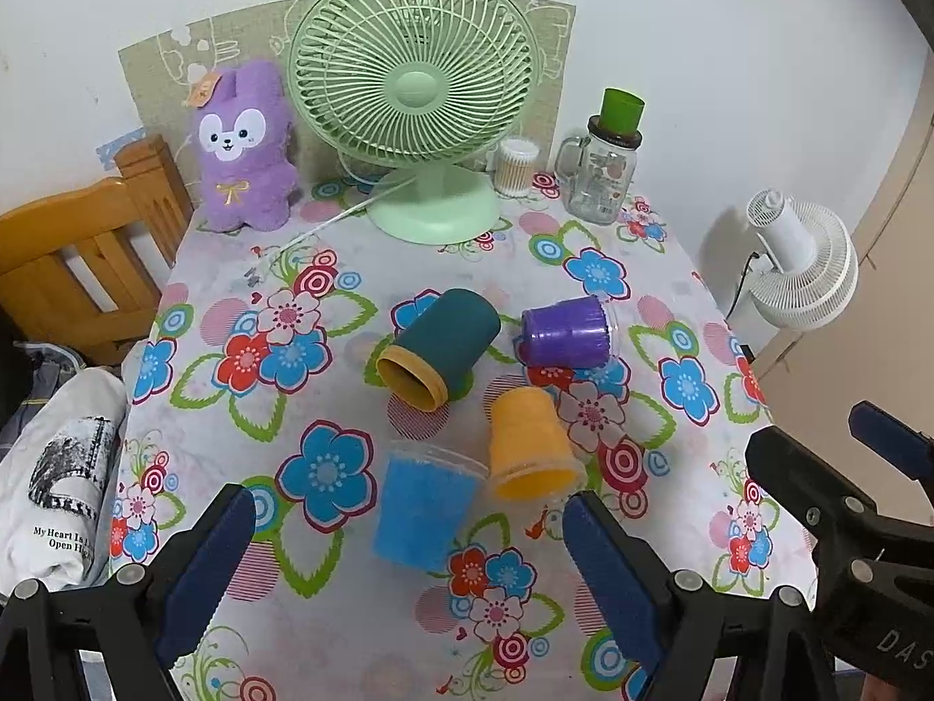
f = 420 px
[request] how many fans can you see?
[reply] two fans
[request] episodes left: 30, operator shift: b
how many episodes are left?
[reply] there are 30 episodes left.
[request] What is the distance between the camera and the dark teal cup @ column 440, row 349 (mm)? Number only.
[reply] 334
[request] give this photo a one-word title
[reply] tabletop
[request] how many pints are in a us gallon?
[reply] eight pints
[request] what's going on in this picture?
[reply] a gripper is reaching over a table with a flowery cloth, where some colorful cups are lying around near a green fan and a purple plush toy.
[request] Hey, how wide's the dark teal cup @ column 440, row 349 (mm)? Number only.
[reply] 65
